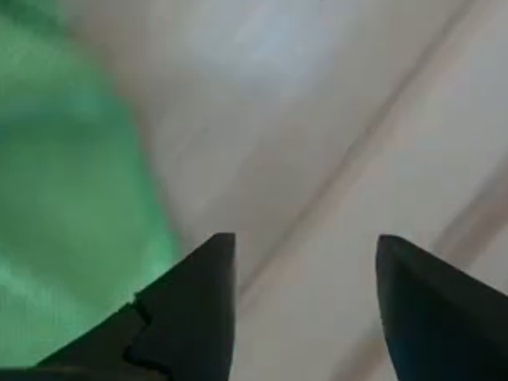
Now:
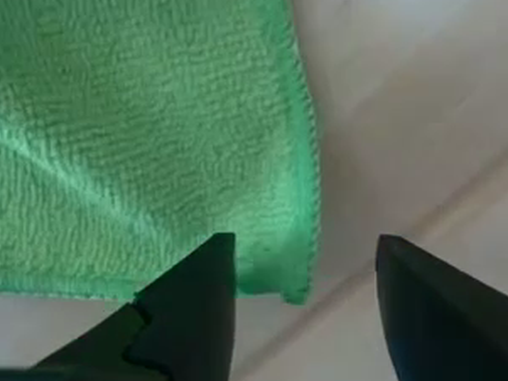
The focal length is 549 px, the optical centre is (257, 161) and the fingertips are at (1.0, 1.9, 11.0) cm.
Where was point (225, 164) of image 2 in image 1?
[117, 264]
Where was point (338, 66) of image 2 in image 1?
[181, 192]
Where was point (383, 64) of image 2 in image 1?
[208, 188]
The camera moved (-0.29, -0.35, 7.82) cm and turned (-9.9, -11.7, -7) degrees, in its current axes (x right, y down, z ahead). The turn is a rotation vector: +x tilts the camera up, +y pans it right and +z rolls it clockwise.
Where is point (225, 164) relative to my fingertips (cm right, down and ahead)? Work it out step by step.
Match in image 1: (117, 264)
Lens distortion: small, but the point shifts too little to triangulate reliably
Depth by eye ≈ 11.7 cm
Right of the camera = (x - centre x) × depth / focal length = (225 - 257) × 11.7 / 549 = -0.7 cm
Down from the camera = (y - centre y) × depth / focal length = (164 - 161) × 11.7 / 549 = 0.1 cm
Offset = (right, down, depth) - fingertips = (-0.7, 0.1, 11.7) - (1.0, 1.9, 11.0) = (-1.7, -1.8, 0.7) cm
Would closing now pinch that exact spot? maybe
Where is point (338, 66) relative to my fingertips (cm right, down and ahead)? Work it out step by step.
Match in image 1: (181, 192)
Lens distortion: small
Corrected for the turn = (181, 192) rotated by (9.9, 11.7, 7) degrees = (296, 94)
Shift in x = 296 - 338 = -42 px
Pixels from centre = 296 - 257 = 39 px
Depth = (focal length × move right - pixels from centre × move ahead) / shift = (549 × (-0.29) - 39 × 7.82) / (-42) = (-159.21 - 304.98) / (-42) = -464.19 / (-42) = 11.1 cm
Right of the camera = (x - centre x) × depth / focal length = (338 - 257) × 11.1 / 549 = 1.6 cm
Down from the camera = (y - centre y) × depth / focal length = (66 - 161) × 11.1 / 549 = -1.9 cm
Offset = (right, down, depth) - fingertips = (1.6, -1.9, 11.1) - (1.0, 1.9, 11.0) = (0.6, -3.8, 0.1) cm
Would closing now pinch that exact spot? no
